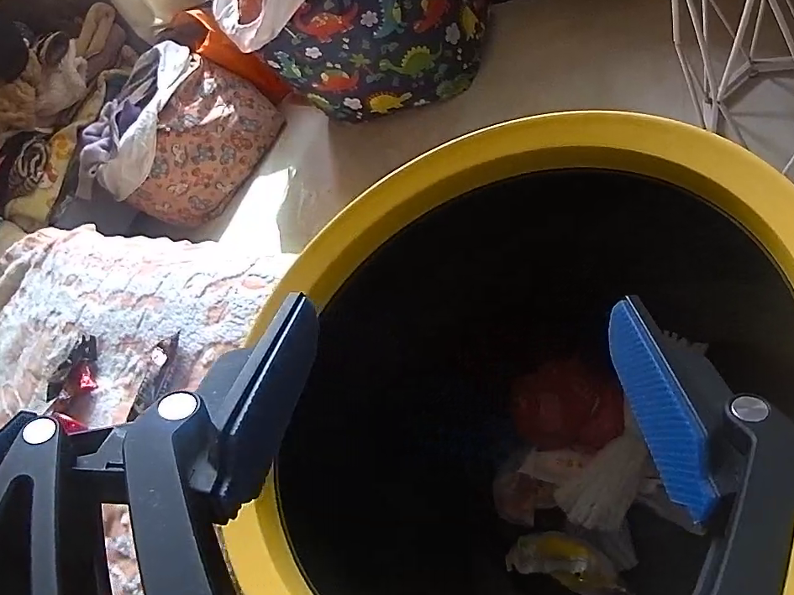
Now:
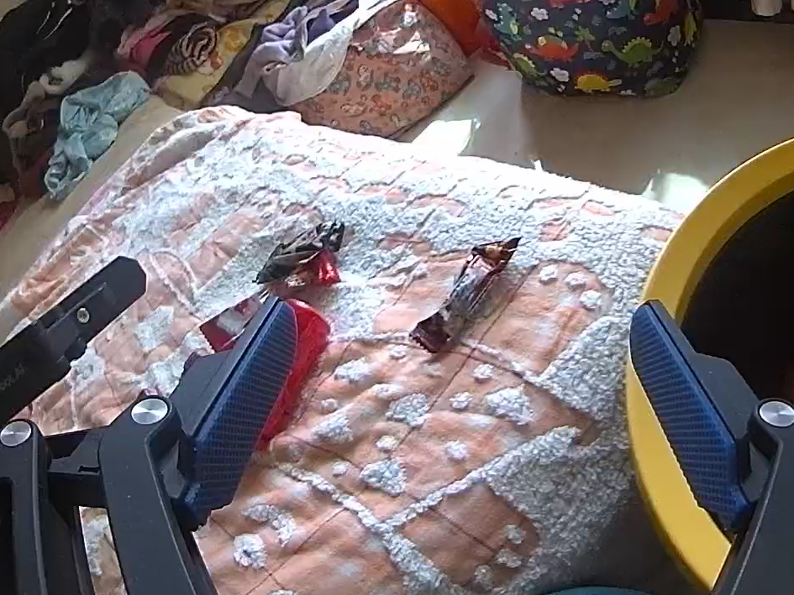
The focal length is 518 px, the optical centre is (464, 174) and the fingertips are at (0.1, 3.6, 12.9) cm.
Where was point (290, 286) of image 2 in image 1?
[63, 400]
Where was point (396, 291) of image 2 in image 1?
[127, 389]
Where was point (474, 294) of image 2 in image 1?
[156, 385]
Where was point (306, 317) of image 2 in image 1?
[65, 426]
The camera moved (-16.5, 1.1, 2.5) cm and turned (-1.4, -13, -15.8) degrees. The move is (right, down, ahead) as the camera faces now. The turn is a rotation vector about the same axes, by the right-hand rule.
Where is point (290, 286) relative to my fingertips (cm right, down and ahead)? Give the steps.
Same point in image 1: (63, 400)
Lens distortion: too large to triangulate
Depth ≈ 33.7 cm
Right of the camera ≈ -12.0 cm
Down from the camera ≈ 7.8 cm
From the fingertips = (right, down, depth) - fingertips = (-12.0, 7.8, 33.7) - (0.1, 3.6, 12.9) = (-12.1, 4.2, 20.8) cm
If I closed now, would that point be between the fingertips? no
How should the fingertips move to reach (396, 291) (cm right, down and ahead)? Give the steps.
Same point in image 1: (127, 389)
Lens distortion: too large to triangulate
Depth ≈ 32.9 cm
Right of the camera ≈ -4.4 cm
Down from the camera ≈ 7.7 cm
From the fingertips = (right, down, depth) - fingertips = (-4.4, 7.7, 32.9) - (0.1, 3.6, 12.9) = (-4.5, 4.1, 20.0) cm
If I closed now, would that point be between the fingertips? no
